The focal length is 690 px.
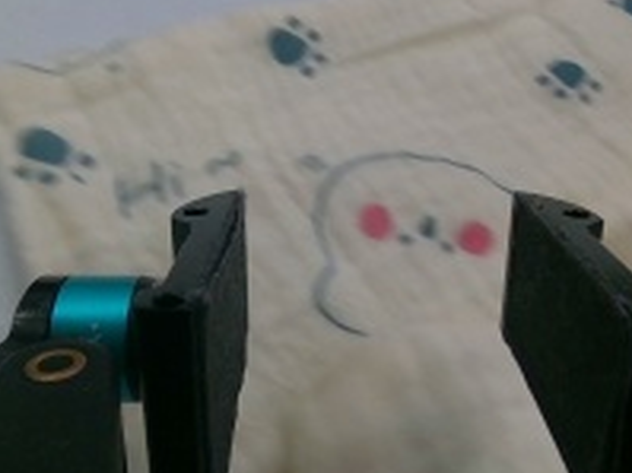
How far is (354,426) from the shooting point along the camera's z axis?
0.13 metres

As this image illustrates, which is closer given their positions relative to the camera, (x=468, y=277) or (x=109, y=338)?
(x=109, y=338)

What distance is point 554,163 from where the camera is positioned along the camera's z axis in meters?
0.17

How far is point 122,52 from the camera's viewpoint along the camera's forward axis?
163mm

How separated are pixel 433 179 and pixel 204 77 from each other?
0.196ft

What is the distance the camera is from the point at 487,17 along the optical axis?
198 mm

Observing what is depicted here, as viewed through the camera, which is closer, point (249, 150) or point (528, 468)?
point (528, 468)

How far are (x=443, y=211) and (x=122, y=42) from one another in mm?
86

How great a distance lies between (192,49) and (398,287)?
77 millimetres

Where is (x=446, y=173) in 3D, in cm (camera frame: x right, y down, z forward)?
(3.1, -1.5, 16.5)

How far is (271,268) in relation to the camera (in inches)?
5.63

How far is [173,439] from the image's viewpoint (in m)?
0.08

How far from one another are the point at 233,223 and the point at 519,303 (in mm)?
44

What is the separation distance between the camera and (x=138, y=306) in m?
0.07

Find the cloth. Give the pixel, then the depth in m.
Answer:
[462, 153], 0.169 m

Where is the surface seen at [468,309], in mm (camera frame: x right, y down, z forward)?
(32, 15, 148)

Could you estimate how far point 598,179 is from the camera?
0.574 ft

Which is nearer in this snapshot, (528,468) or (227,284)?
(227,284)
